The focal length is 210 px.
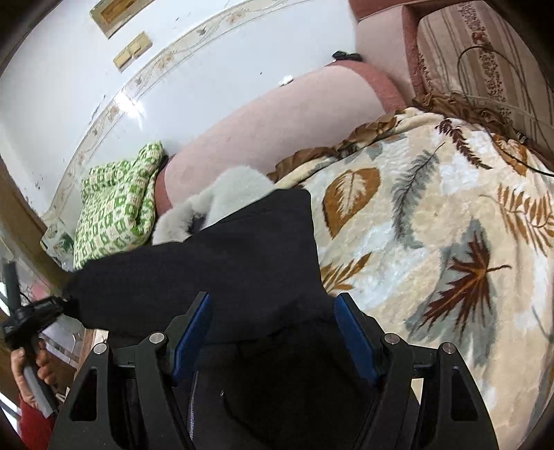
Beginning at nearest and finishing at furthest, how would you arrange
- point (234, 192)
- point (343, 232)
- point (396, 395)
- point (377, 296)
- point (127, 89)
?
point (396, 395)
point (377, 296)
point (343, 232)
point (234, 192)
point (127, 89)

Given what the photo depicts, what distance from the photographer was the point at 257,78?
0.59 m

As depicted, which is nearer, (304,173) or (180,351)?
(180,351)

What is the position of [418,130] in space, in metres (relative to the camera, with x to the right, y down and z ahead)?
(0.327, -0.245, 0.353)

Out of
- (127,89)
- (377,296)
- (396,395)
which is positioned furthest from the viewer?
(127,89)

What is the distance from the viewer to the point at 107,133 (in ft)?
1.99

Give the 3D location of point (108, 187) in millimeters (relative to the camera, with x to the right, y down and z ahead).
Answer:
(-678, -212, 661)

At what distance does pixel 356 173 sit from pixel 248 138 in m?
0.27

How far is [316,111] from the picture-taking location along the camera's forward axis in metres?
0.44

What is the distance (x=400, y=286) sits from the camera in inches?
7.71

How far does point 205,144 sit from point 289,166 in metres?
0.25

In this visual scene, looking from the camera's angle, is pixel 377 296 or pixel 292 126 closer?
pixel 377 296

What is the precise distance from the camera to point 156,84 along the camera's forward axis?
1.786ft

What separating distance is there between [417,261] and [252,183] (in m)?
0.29

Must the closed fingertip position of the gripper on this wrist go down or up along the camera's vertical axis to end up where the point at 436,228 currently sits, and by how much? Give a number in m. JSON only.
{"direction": "up", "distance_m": 0.050}

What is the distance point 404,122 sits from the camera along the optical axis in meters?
0.38

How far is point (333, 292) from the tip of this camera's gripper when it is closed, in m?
0.14

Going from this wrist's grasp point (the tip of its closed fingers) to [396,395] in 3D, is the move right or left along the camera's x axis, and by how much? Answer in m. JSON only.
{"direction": "right", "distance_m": 0.037}

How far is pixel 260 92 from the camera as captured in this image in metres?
0.63

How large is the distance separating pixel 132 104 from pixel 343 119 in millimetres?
768

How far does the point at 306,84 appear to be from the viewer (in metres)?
0.46

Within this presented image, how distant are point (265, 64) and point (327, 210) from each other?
61.8 centimetres

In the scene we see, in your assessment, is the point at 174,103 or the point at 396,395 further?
the point at 174,103

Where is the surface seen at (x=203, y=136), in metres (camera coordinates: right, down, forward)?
(-0.205, -0.300, 0.551)

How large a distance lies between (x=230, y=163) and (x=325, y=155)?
0.23 meters

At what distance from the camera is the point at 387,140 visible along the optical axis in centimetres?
39.7

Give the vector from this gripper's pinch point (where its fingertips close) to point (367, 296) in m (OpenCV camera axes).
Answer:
(0.104, 0.028, 0.087)
